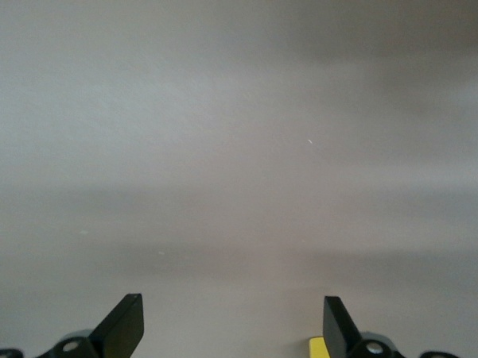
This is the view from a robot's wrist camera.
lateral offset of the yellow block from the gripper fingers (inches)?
3.1 in right
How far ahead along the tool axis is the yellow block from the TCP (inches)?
5.7 in
